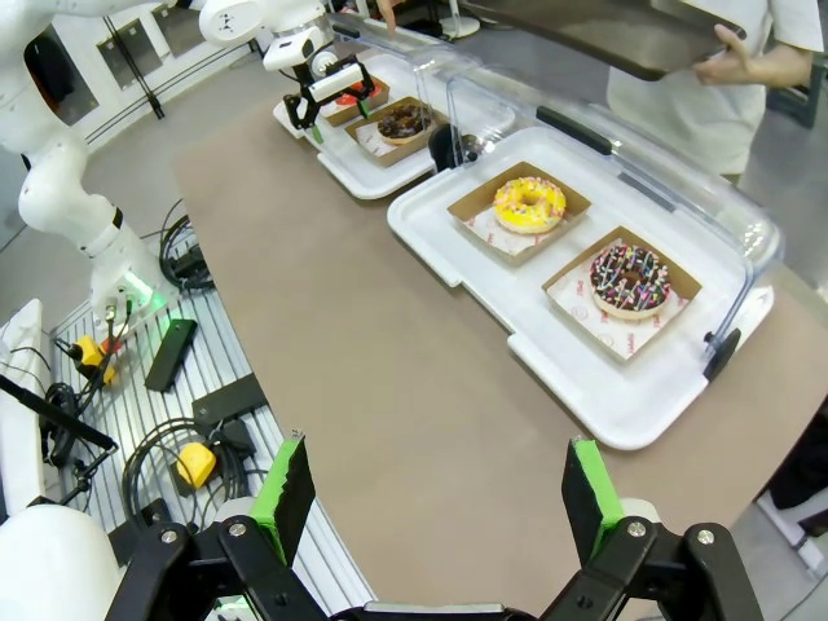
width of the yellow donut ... 9.3 cm
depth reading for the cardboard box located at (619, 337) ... 47.8 cm
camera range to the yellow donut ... 57.9 cm
